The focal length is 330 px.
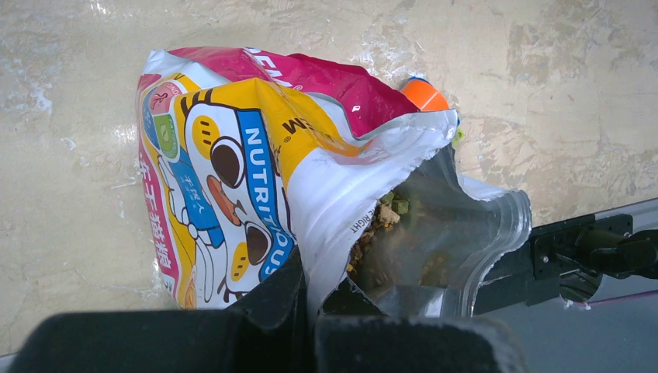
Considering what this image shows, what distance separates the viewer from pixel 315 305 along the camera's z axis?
81mm

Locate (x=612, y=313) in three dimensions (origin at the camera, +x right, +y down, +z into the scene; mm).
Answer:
(491, 219, 581)

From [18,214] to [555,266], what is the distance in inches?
27.72

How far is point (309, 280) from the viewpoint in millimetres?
95

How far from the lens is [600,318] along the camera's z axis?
0.575 meters

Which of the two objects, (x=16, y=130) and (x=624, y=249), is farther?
(x=624, y=249)

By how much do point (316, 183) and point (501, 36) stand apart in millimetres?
464

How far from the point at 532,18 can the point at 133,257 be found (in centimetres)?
59.9

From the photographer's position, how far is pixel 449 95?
0.444m

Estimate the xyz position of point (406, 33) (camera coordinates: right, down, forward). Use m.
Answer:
(0.090, -0.195, 0.416)

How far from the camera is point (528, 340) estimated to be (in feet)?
1.763

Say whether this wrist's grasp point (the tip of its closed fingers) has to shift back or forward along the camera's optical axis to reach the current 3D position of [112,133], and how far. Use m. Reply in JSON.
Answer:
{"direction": "forward", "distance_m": 0.202}

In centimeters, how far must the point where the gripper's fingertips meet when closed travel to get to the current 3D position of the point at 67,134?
33.9

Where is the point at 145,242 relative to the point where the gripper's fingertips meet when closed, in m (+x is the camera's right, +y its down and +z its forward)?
(-0.206, 0.035, 0.226)

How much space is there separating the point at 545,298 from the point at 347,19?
0.517m

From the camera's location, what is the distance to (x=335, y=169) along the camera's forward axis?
0.108 metres

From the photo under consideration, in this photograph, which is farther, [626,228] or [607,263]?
[626,228]

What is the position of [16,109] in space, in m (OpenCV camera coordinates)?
(-0.314, -0.078, 0.326)

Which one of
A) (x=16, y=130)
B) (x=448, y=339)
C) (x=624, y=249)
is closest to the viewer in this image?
(x=448, y=339)

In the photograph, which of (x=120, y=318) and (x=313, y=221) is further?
(x=313, y=221)

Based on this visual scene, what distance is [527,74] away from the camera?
46.9cm

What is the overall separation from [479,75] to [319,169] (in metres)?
0.423

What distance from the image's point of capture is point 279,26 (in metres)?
0.377

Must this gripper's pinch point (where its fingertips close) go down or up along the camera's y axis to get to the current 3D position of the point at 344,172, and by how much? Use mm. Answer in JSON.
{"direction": "up", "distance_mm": 30}

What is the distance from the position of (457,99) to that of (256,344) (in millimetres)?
462

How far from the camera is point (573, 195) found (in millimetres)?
526

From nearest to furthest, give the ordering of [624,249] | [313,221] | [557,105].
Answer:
[313,221]
[624,249]
[557,105]
